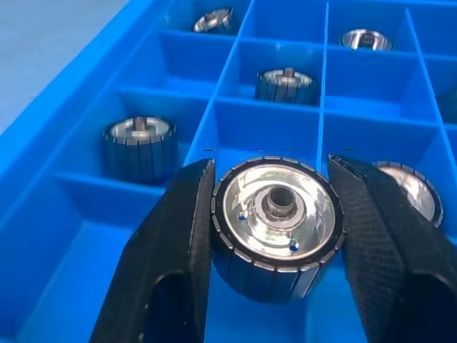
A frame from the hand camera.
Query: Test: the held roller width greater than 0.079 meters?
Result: No
